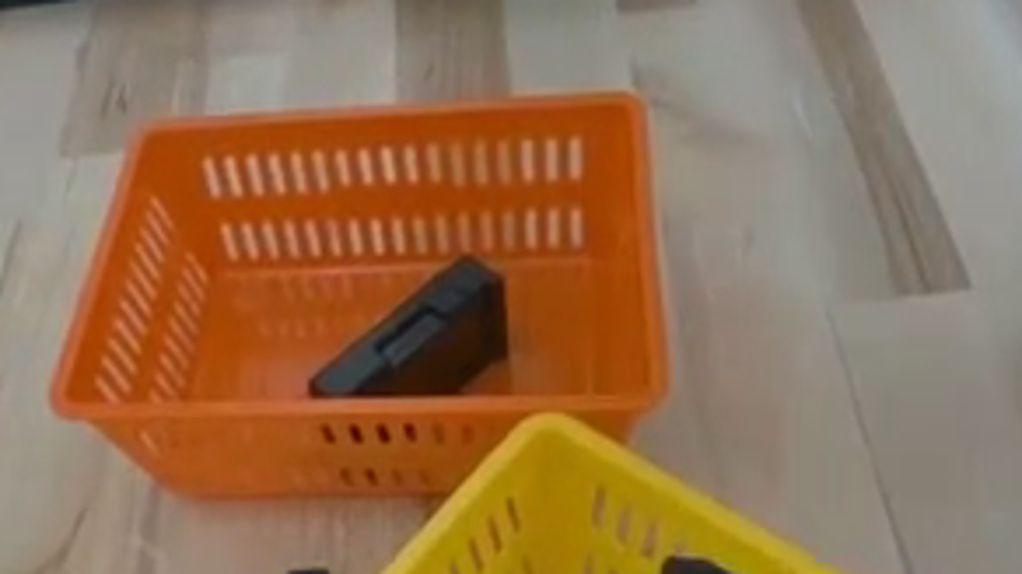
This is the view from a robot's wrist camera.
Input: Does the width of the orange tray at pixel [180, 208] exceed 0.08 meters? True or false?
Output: True
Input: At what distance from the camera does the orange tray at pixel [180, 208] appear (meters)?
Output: 0.357 meters
